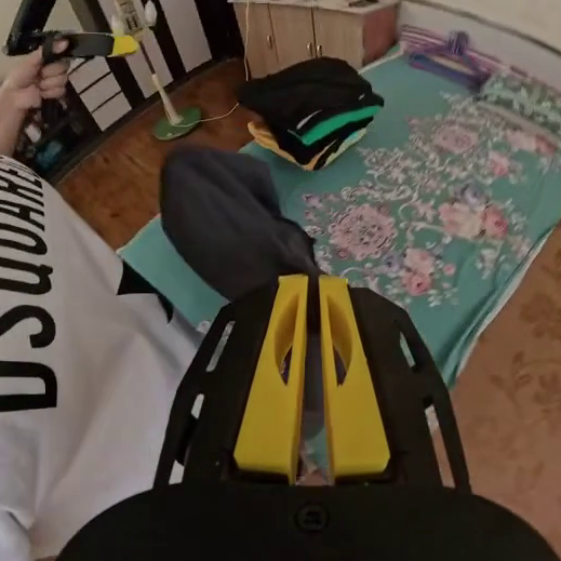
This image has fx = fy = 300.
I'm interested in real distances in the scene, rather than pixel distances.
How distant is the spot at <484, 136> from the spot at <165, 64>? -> I get 126.2 inches.
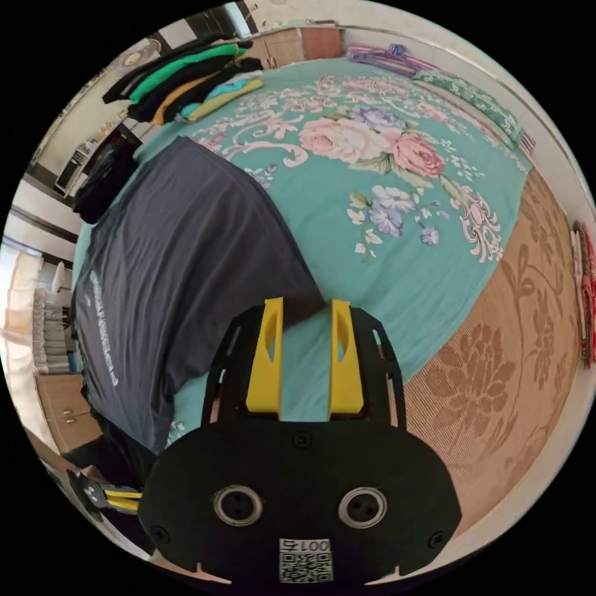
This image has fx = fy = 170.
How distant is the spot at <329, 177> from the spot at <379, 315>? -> I get 7.8 inches.
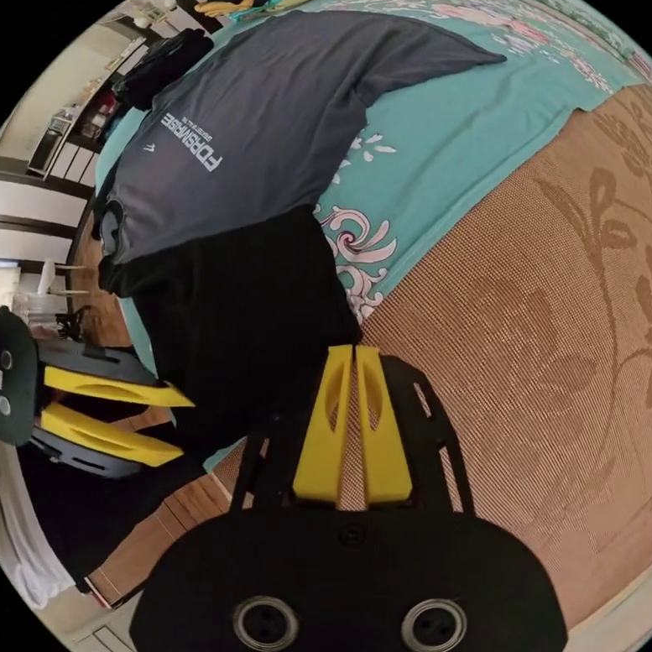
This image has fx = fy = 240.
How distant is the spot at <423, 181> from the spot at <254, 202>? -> I get 7.6 inches.
